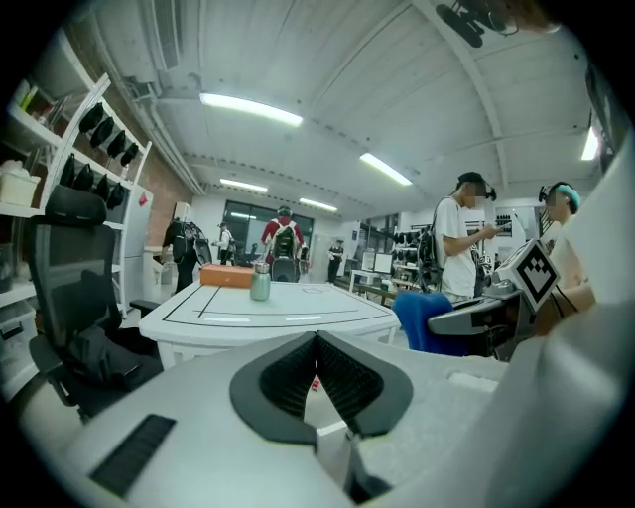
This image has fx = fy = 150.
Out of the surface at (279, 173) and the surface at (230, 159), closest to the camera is the surface at (230, 159).
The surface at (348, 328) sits 0.40 metres from the camera.
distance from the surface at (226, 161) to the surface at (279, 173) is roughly 1.34 metres
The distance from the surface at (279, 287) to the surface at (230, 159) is 3.68 metres.
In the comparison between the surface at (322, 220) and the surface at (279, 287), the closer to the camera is the surface at (279, 287).
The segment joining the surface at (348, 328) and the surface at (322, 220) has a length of 5.21 metres.
